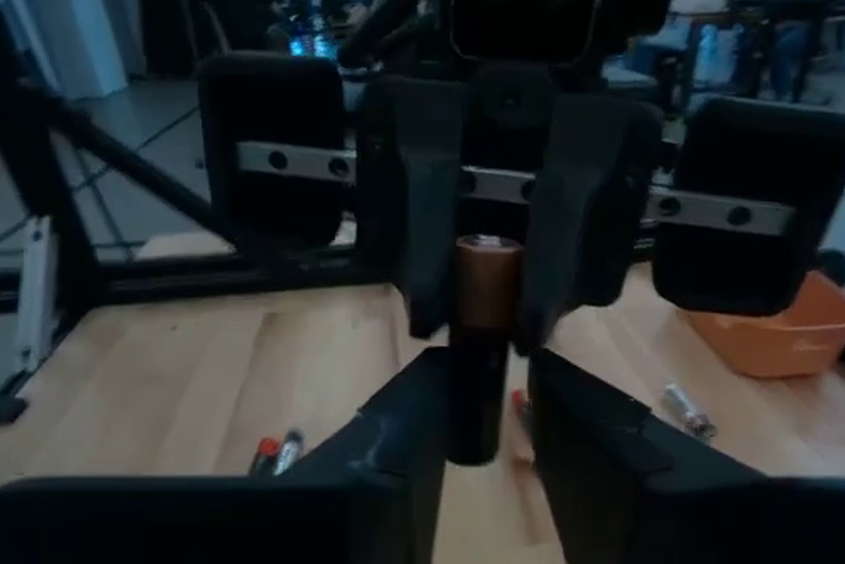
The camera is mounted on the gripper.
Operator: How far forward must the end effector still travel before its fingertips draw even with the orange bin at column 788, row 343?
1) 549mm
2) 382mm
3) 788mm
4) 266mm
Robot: 4
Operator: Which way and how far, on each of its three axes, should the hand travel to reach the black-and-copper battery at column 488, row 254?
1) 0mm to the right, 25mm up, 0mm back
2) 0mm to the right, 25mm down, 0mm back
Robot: 1
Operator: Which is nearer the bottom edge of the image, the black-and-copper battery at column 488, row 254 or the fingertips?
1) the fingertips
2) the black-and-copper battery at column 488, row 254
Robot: 1
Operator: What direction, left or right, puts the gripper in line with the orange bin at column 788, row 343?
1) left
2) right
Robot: 2
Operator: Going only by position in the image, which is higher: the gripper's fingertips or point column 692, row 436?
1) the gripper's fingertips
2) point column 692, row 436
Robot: 1
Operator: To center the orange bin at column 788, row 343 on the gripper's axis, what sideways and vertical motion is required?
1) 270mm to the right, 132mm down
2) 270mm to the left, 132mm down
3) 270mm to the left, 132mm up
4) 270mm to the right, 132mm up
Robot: 1
